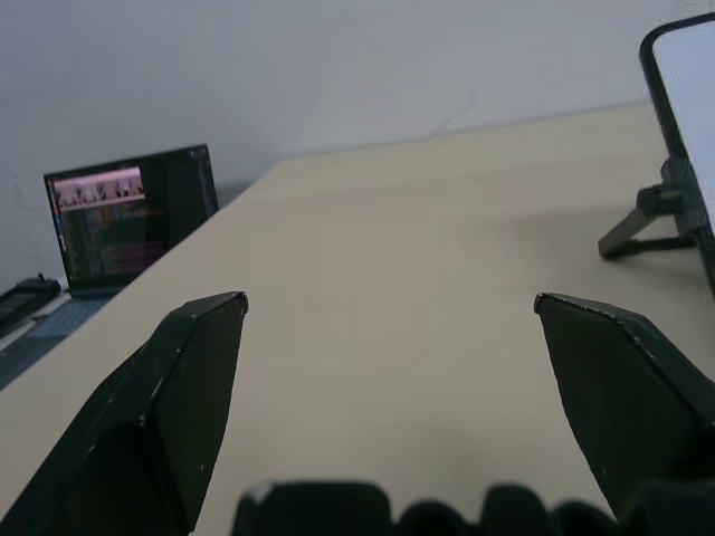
Q1. Estimate the real-world distance between the point at (x=223, y=415) and the point at (x=608, y=262). No need to be exact.
A1. about 261 mm

Q2. Estimate depth: the point at (x=223, y=415). No need to be exact.
A2. about 87 mm

Q3. Looking at this photo, what's the depth of the point at (x=608, y=262)? No need to be exact.
A3. about 271 mm

Q4. how far away is the point at (x=549, y=315) from the camera in this shot
No need to be exact.
A4. about 99 mm

Q5. Are the camera and the point at (x=107, y=199) separated by more than 2000 mm?
A5. no

Q6. From where this photo was taken, how far away is the point at (x=666, y=72)? No need to be exact.
A6. about 227 mm

